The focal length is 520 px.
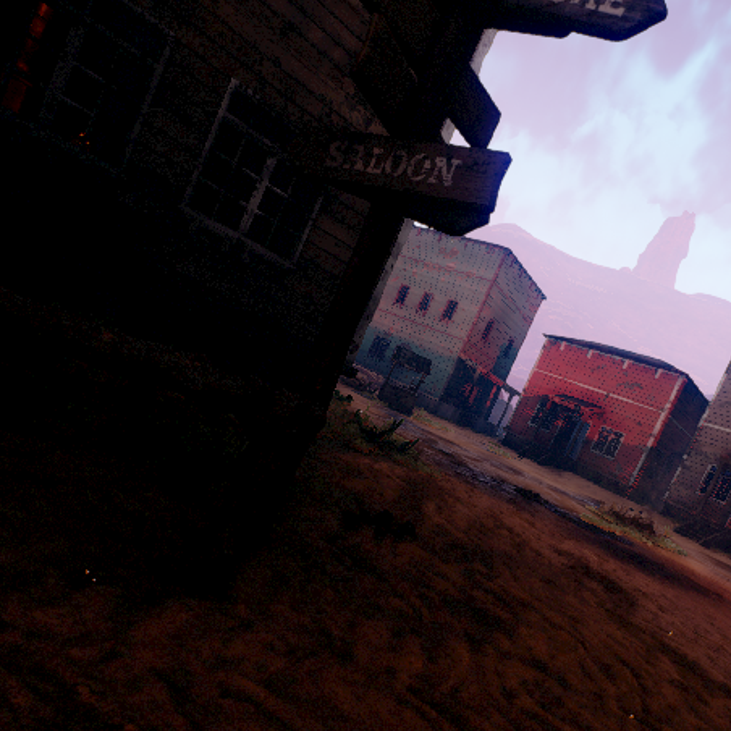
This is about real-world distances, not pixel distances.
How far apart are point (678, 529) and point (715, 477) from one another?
309cm

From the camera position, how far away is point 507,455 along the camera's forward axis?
1817 centimetres

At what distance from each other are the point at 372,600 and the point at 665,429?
27.6 metres

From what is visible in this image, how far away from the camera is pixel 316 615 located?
2.28m

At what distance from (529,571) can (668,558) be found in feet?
25.6

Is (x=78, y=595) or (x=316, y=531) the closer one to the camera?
(x=78, y=595)

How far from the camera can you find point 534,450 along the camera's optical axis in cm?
2624

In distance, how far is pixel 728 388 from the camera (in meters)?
22.7

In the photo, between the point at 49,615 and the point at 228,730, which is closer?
the point at 228,730

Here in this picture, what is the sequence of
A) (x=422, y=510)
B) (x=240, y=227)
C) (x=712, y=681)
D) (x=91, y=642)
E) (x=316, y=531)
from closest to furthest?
1. (x=91, y=642)
2. (x=316, y=531)
3. (x=712, y=681)
4. (x=422, y=510)
5. (x=240, y=227)

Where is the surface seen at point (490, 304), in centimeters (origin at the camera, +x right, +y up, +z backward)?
(812, 368, -3293)

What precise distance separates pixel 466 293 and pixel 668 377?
1295cm

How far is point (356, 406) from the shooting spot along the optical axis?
13837mm

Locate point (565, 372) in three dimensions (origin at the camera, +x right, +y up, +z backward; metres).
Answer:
(11.65, -0.54, -29.13)

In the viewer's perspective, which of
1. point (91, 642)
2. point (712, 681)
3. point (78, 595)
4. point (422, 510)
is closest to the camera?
point (91, 642)

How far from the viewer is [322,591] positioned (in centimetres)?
256

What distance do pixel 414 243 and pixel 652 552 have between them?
29080 mm

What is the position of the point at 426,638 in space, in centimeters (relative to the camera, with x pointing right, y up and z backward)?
(32, -143, -254)

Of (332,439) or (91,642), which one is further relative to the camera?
(332,439)

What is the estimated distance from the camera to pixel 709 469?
21924 mm

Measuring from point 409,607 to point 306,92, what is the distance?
5.85m

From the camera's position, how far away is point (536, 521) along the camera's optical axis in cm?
761

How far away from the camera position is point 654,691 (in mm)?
2942
